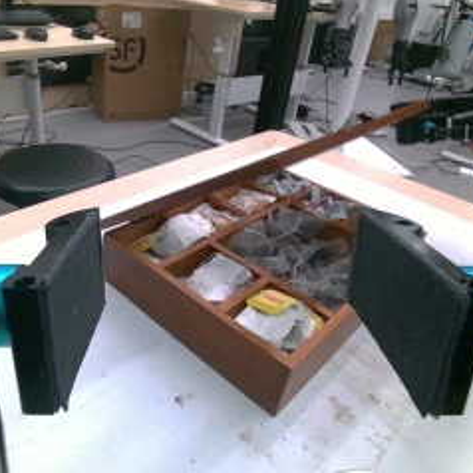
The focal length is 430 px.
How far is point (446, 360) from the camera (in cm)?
7.3
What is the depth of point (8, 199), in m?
1.010
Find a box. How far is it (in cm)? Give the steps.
Location: (138, 72)
Endpoints: (94, 59), (182, 69)
Size in the image = sqrt((182 - 94)**2 + (69 - 59)**2) = 89 px
Physical size ~ 54.0 cm
Distance from the camera = focal length * physical size / size in the image = 430 * 54.0 / 89 = 260.9 cm
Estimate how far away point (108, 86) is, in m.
2.524
